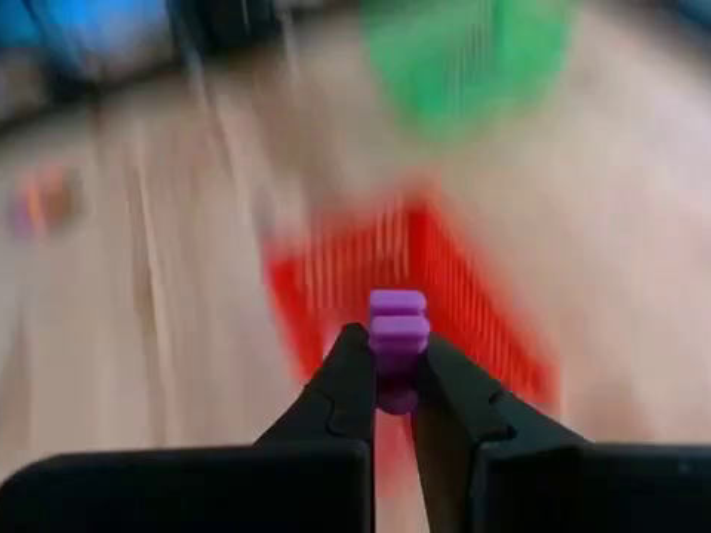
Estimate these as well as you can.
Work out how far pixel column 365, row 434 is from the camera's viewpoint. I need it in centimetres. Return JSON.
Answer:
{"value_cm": 6.1}
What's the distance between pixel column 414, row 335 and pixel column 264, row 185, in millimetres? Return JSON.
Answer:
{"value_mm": 343}
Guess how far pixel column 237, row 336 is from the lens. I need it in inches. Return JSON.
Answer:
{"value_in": 13.0}
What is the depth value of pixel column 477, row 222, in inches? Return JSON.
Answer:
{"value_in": 13.8}
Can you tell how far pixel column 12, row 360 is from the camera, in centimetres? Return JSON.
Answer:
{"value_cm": 35.1}
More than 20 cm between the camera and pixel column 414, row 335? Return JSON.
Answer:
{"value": false}
